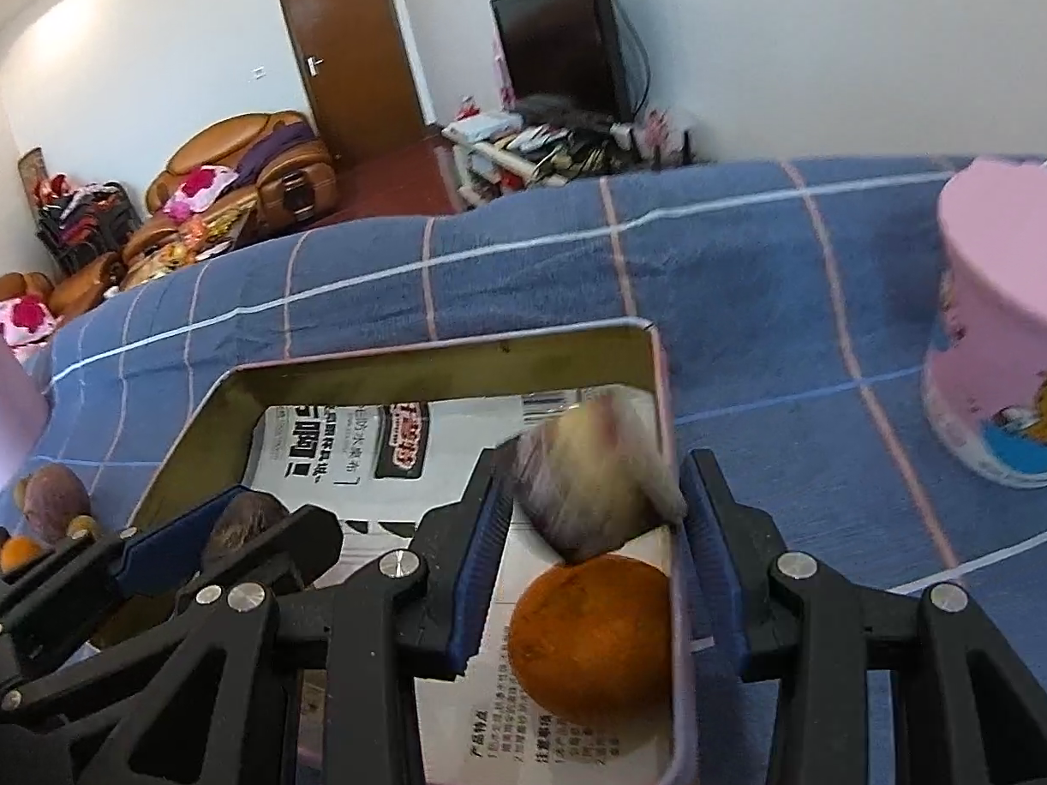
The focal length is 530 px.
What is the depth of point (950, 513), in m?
0.142
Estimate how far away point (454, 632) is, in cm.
6.8
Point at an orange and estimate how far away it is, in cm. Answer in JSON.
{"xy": [595, 629], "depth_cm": 10.6}
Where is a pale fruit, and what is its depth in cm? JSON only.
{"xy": [600, 483], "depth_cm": 9.8}
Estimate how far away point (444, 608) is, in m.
0.072
